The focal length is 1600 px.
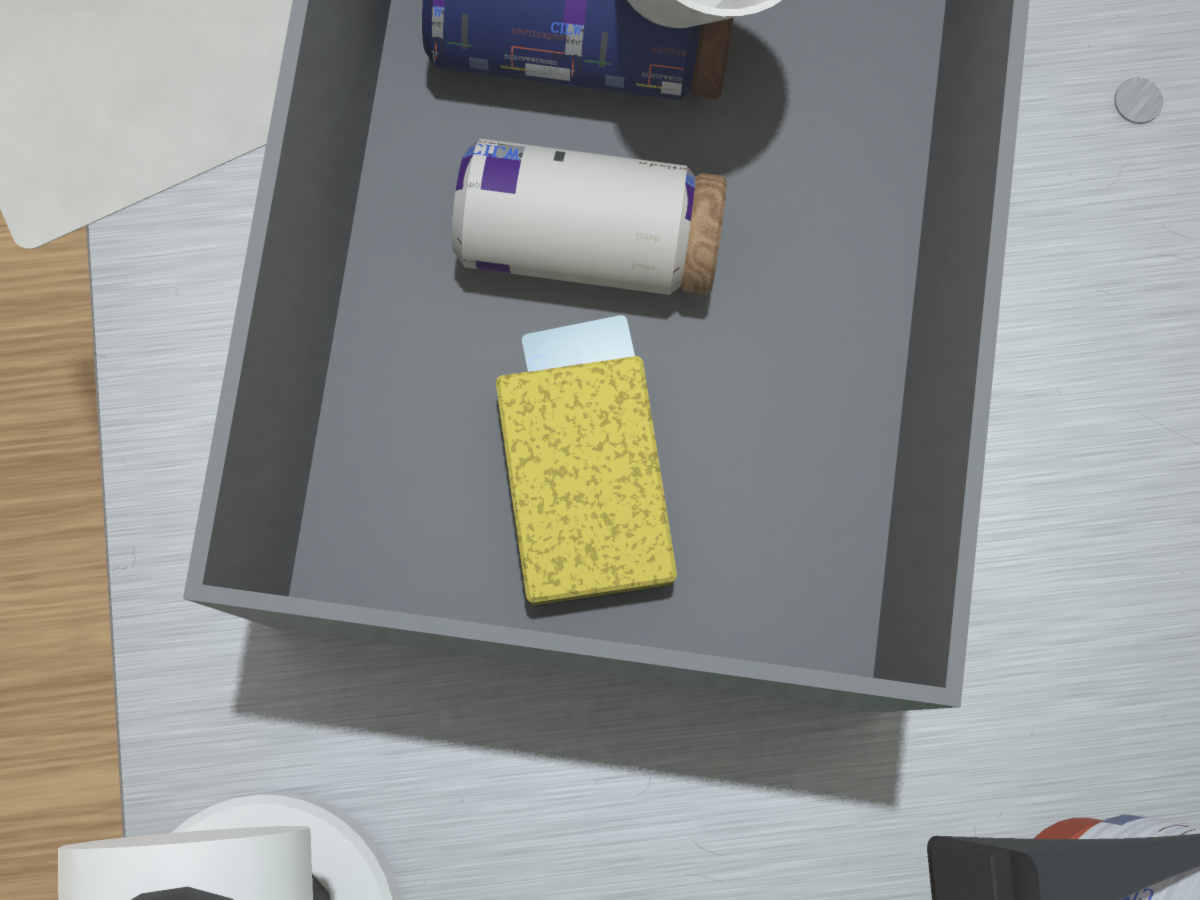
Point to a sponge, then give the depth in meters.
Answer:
(585, 481), 0.761 meters

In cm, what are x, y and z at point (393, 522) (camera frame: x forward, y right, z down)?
(78.6, -10.2, 3.6)

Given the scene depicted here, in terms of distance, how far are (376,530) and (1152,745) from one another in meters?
0.39

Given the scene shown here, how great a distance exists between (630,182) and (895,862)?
34.7cm

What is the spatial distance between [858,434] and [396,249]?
251 millimetres

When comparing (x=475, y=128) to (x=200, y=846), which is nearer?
(x=200, y=846)

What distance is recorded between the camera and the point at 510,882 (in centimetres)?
76.1

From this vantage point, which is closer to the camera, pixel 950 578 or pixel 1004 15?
pixel 950 578

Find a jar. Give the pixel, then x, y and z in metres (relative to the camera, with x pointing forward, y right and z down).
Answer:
(587, 218), at (0.750, -0.006, -0.109)

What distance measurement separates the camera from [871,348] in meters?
0.80

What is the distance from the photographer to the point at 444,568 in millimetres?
783

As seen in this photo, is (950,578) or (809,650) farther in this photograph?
(809,650)

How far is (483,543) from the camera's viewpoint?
30.90 inches

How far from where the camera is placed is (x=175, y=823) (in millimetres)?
765

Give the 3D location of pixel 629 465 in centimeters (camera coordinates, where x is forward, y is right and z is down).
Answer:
(76.2, 1.4, 0.7)

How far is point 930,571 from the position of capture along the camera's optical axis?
668mm

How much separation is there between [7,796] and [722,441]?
118.1 centimetres

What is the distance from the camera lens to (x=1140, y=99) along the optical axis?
82.8 centimetres

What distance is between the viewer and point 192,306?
31.88 inches
